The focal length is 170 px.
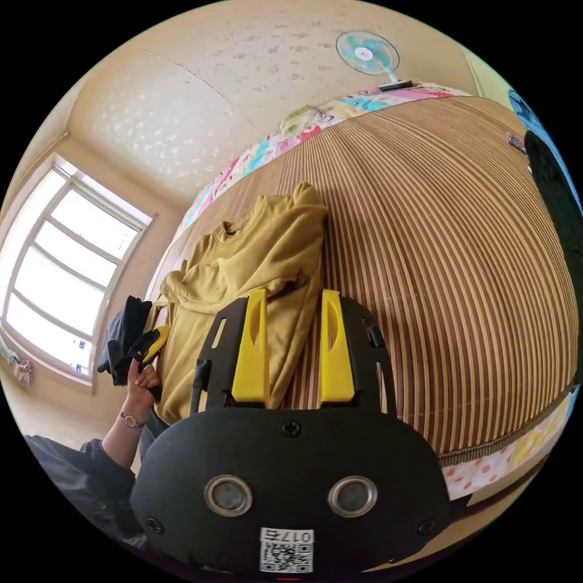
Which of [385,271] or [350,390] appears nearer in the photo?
[350,390]

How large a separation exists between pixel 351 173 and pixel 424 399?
1.058 feet

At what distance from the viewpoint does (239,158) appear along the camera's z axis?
41.26 inches

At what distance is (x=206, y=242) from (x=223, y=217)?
0.500 feet

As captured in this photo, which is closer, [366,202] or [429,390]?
[429,390]

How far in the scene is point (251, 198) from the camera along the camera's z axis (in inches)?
17.43

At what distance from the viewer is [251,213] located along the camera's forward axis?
37.4 centimetres

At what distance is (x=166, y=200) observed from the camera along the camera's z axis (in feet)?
4.726

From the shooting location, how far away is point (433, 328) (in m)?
0.107

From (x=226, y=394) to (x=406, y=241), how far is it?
7.67 inches

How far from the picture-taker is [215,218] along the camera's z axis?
564 mm

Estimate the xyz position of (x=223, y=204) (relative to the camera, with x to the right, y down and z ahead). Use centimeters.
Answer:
(-28.0, -37.8, 60.2)

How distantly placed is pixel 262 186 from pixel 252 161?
19.74 inches

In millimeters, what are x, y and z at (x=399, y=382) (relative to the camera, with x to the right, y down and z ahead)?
(83, 65, 106)

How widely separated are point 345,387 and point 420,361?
0.284 feet

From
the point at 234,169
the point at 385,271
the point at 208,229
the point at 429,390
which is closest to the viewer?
the point at 429,390

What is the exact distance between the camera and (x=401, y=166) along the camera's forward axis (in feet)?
0.607

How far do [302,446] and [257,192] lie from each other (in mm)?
542

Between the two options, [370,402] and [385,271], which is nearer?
[370,402]

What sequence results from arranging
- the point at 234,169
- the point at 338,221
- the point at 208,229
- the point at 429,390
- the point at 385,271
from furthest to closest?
the point at 234,169, the point at 208,229, the point at 338,221, the point at 385,271, the point at 429,390

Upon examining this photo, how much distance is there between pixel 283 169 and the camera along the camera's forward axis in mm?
426

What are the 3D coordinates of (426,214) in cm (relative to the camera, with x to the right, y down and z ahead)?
(14.9, -9.3, 14.2)

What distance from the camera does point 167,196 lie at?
139.4cm
